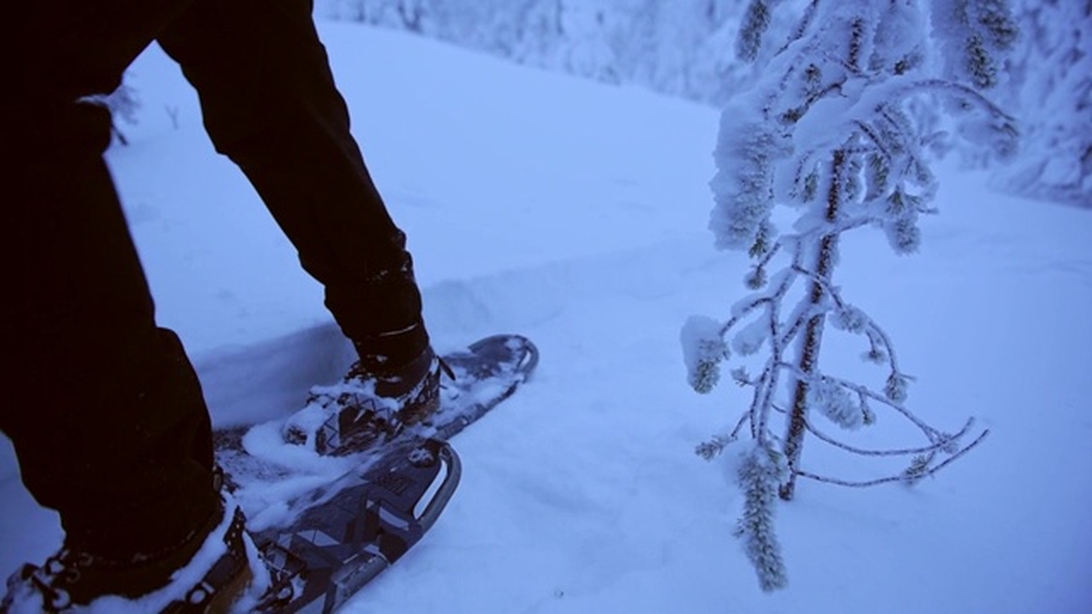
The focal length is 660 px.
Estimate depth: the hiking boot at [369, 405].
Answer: 103.5 cm from the camera.
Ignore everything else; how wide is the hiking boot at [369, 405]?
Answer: My estimate is 13.0 cm.
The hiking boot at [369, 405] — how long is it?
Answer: around 28.0 cm
